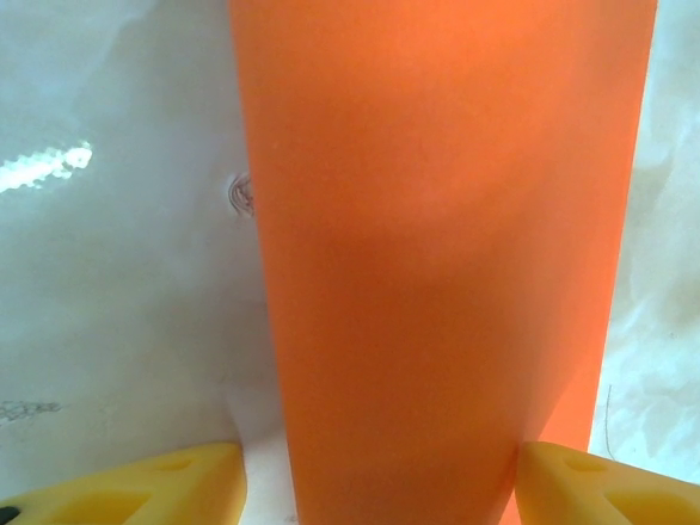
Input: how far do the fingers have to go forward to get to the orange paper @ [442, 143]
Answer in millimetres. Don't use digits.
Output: Nine millimetres.
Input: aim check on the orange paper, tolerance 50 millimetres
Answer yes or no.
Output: No.
